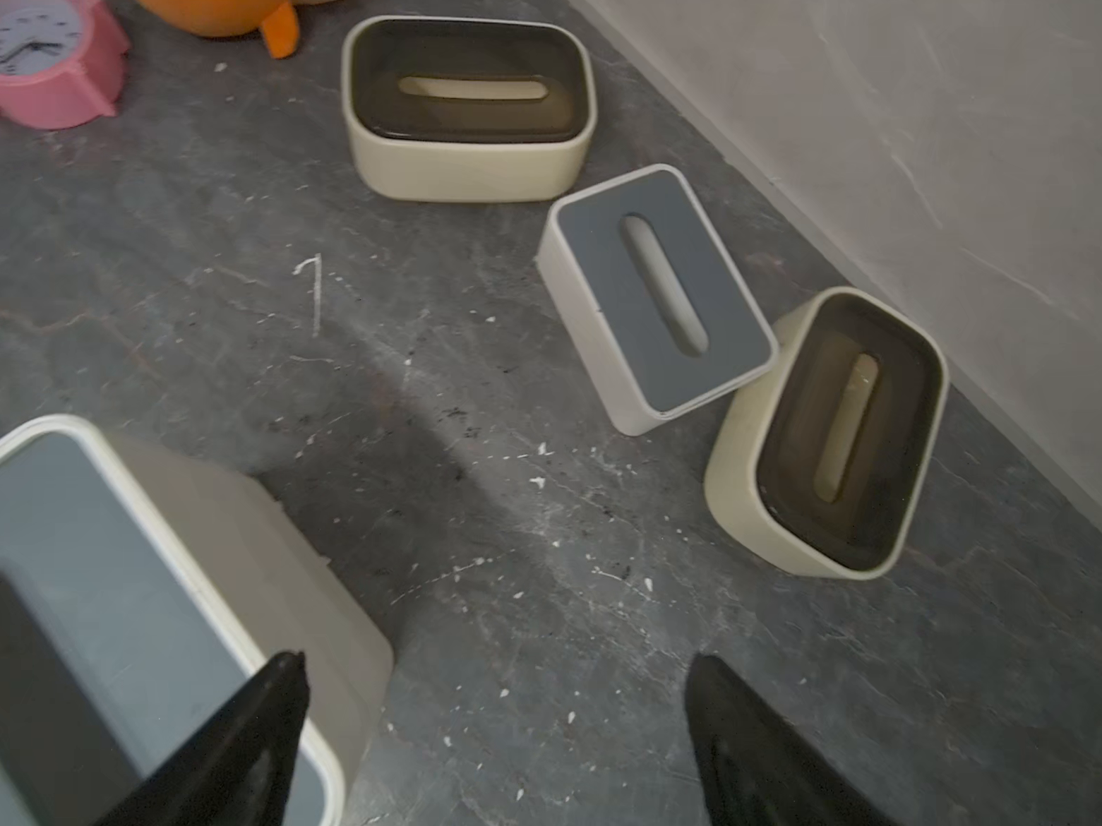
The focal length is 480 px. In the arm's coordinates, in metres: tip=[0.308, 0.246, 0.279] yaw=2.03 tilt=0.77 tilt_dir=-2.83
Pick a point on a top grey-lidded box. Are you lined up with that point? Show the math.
Top grey-lidded box: at (663, 320)
Spot straight below the gripper: (456, 592)
Offset right in the image ≈ 0.151 m
Offset up in the image ≈ 0.189 m
Image right, in the arm's axes = (cos(yaw), sin(yaw)) = (cos(2.03), sin(2.03)) = (-0.443, 0.896)
Image up, in the arm's axes = (-sin(yaw), cos(yaw)) = (-0.896, -0.443)
Move = offset right * image right + offset up * image up = 0.151 * (-0.443, 0.896) + 0.189 * (-0.896, -0.443) = (-0.236, 0.052) m
New position = tip + move = (0.308, 0.246) + (-0.236, 0.052) = (0.072, 0.298) m
Distance to move = sqrt((-0.236)^2 + 0.052^2) = 0.242 m
Lined up (within 0.02 m)? 0.242 >= 0.02, so no
